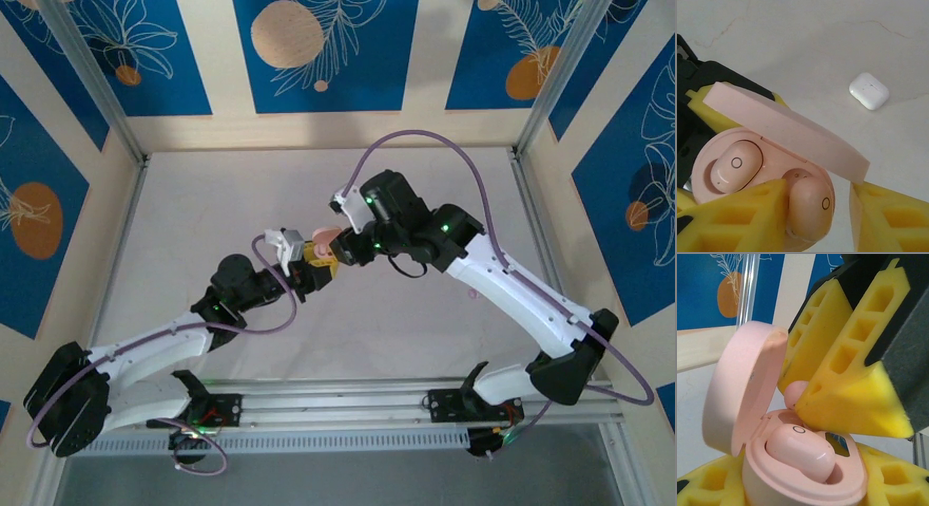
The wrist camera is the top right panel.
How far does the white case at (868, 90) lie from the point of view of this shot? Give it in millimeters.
372 mm
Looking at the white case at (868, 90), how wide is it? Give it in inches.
2.3 in
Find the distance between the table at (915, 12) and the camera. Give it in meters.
0.421 m
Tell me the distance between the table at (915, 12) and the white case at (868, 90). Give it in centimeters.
17.5 cm
